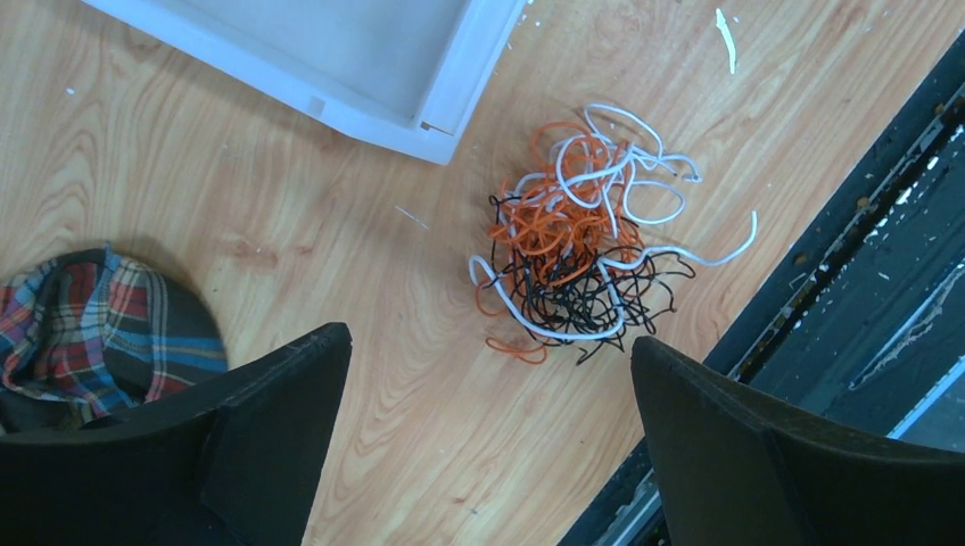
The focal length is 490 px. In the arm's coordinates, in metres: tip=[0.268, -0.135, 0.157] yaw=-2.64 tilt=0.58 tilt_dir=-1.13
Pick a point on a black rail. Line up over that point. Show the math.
Black rail: at (866, 228)
Where the gripper would land: (483, 236)
Gap right in the image ≈ 0.241 m
Gap up in the image ≈ 0.005 m
Image right, in the arm's axes = (cos(yaw), sin(yaw)) = (cos(-2.64), sin(-2.64)) = (-0.877, -0.481)
Image up, in the arm's axes = (-sin(yaw), cos(yaw)) = (0.481, -0.877)
Move = gap right × image right + gap up × image up = 0.241 × (-0.877, -0.481) + 0.005 × (0.481, -0.877) = (-0.209, -0.120) m
Goal = tip + move = (0.268, -0.135) + (-0.209, -0.120) = (0.059, -0.255) m
Distance to move = √((-0.209)² + (-0.120)²) = 0.241 m
Lined up before moving (within 0.02 m)? 0.241 ≥ 0.02, so no
